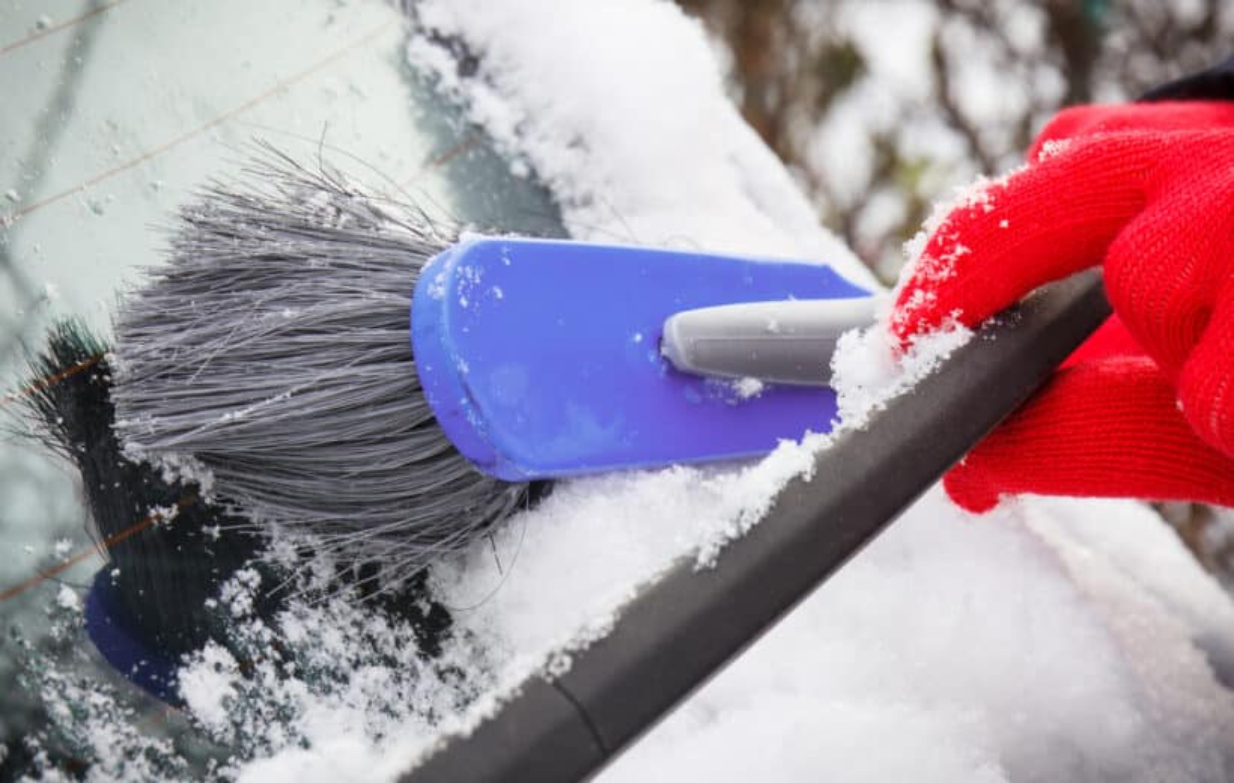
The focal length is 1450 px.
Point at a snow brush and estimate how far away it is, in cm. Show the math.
Pixel: (447, 362)
Endpoints: (116, 362), (869, 319)
Span in pixels = sqrt((869 - 116)^2 + (362 - 319)^2) = 754 px
True span ≈ 21.0 cm
Depth = focal length * true span / span in pixels = 1450 * 21.0 / 754 = 40.4 cm
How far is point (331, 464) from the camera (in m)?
0.407
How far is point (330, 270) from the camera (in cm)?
40.7
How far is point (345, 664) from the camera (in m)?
0.396
